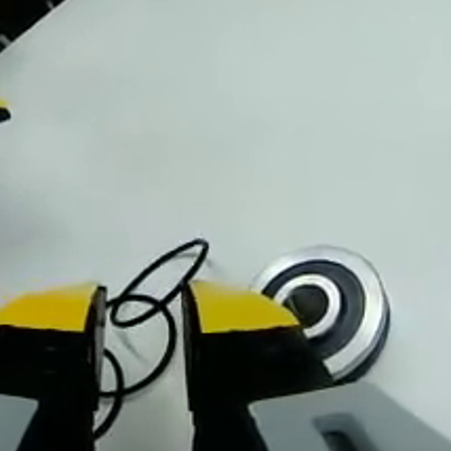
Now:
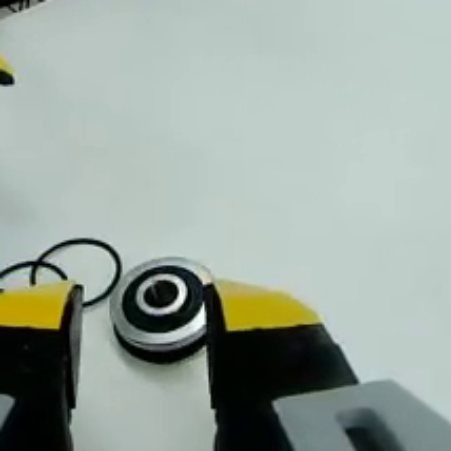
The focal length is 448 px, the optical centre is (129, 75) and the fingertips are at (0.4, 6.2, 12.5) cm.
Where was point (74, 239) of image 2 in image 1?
[164, 255]
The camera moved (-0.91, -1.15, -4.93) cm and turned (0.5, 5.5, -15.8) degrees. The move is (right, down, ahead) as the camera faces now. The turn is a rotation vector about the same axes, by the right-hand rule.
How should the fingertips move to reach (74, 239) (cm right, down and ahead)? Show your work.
In image 1: (164, 255)
Lens distortion: large, but it has little effect on this depth
Without the rotation = (164, 255) rotated by (-0.5, -5.5, 15.8) degrees = (70, 257)
Parallax in y = 257 − 239 = 18 px
Pixels from centre = 257 − 75 = 182 px
Depth = (focal length × move down − pixels from centre × move ahead) / parallax = (448 × (-1.15) − 182 × (-4.93)) / 18 = (-515.2 − (-897.26)) / 18 = 382.06 / 18 = 21.2 cm
Right of the camera ≈ -2.8 cm
Down from the camera ≈ 8.2 cm
From the fingertips = (right, down, depth) − fingertips = (-2.8, 8.2, 21.2) − (0.4, 6.2, 12.5) = (-3.2, 2.0, 8.7) cm
If I closed now, would that point be between the fingertips? no
